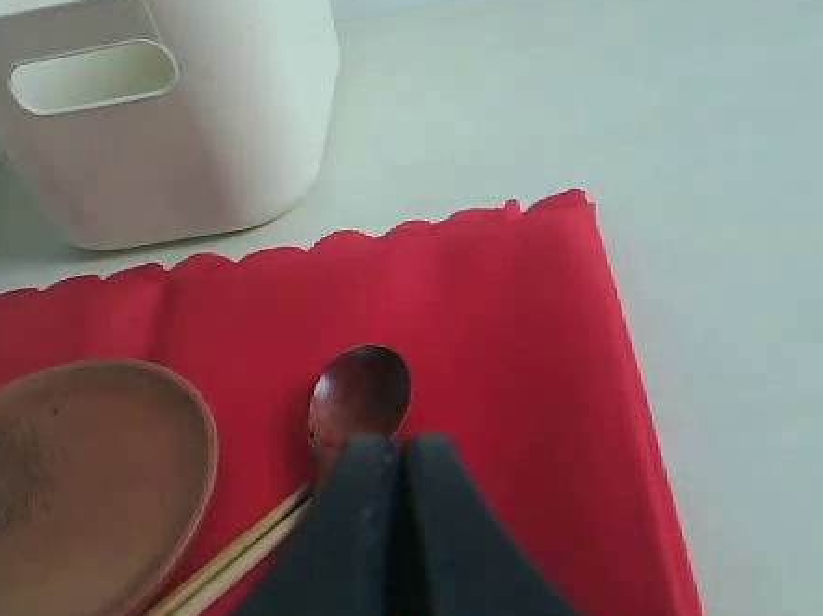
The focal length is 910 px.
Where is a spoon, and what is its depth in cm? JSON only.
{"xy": [361, 396], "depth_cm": 35.7}
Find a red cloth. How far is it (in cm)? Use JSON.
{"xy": [496, 301], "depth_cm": 38.9}
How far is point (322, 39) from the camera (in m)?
0.563
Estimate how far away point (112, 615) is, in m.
0.303
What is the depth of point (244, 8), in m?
0.428
